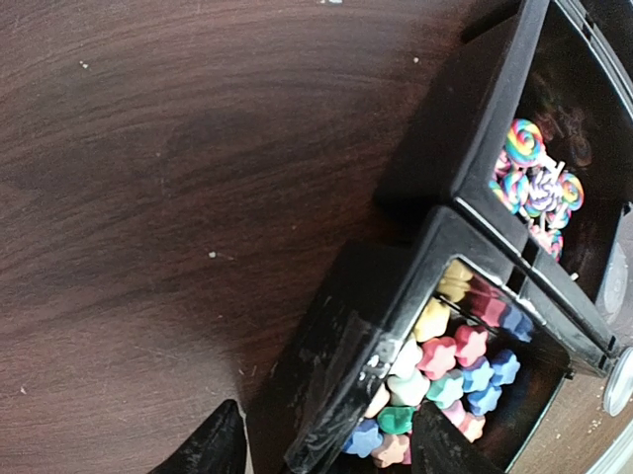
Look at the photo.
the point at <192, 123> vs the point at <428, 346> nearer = The point at <192, 123>
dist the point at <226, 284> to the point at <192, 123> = 7.1cm
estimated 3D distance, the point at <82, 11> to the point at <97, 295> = 14.0cm
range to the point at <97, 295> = 12.2cm
